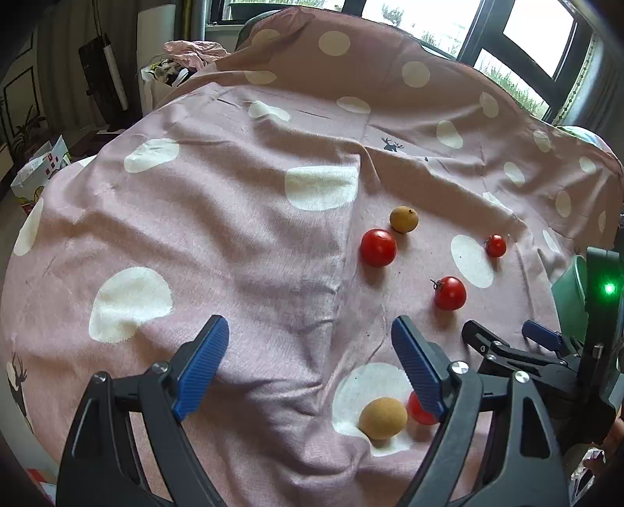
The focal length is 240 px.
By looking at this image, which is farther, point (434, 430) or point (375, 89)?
point (375, 89)

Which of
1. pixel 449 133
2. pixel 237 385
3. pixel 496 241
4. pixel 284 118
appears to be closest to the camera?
pixel 237 385

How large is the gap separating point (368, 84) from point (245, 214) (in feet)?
1.395

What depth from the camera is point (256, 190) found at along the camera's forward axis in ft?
0.656

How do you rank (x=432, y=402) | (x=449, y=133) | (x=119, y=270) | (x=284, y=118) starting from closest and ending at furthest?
1. (x=432, y=402)
2. (x=119, y=270)
3. (x=284, y=118)
4. (x=449, y=133)

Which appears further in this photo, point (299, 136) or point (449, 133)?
point (449, 133)

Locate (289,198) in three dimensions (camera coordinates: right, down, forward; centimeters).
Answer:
(-1.9, -4.7, 19.4)

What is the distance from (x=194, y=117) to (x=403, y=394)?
38.1 centimetres

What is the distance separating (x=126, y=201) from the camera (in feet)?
0.547

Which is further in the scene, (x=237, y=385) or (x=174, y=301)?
(x=174, y=301)

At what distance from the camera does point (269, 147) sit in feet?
0.797

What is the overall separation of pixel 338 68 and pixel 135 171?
0.437 metres

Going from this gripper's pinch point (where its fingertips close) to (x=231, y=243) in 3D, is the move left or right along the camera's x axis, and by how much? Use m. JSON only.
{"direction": "left", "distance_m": 0.059}

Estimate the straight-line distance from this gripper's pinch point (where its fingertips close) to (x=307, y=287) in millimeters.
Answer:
18

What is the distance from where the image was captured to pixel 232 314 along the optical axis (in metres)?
0.137

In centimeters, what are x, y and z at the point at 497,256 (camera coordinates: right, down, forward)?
(22.4, 0.1, 22.6)

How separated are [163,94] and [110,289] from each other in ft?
1.655

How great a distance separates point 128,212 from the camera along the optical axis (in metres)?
0.159

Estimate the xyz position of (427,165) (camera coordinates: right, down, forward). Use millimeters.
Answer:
(137, -107, 248)

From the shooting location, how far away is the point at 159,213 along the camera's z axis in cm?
17.1

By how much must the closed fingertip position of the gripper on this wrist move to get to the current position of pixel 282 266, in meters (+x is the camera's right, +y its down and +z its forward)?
(-0.019, -0.027, 0.024)

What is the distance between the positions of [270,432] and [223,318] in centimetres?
5.9

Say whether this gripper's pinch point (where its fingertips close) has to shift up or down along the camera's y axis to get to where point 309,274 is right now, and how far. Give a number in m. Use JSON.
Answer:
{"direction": "up", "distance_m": 0.023}

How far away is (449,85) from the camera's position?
36.8cm

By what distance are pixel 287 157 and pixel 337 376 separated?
20.4 cm

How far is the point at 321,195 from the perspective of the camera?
19.0cm

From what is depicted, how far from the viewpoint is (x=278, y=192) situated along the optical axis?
0.648 ft
